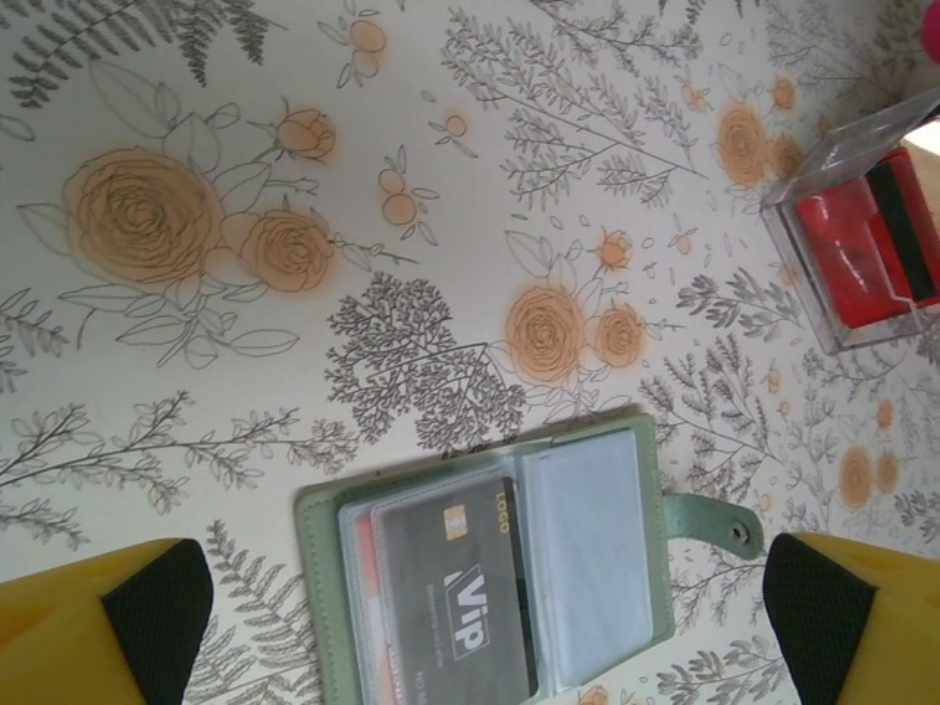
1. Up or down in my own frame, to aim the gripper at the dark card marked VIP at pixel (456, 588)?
Move down.
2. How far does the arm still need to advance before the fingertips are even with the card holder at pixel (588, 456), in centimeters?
Approximately 12.4 cm.
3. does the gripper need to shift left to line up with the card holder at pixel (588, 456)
no
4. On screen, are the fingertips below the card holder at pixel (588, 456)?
Yes.
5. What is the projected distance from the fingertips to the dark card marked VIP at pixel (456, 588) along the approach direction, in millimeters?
It's 73 mm.
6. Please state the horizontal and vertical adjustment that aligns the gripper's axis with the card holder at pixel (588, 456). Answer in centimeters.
The gripper should go 4.4 cm to the right and 6.9 cm down.
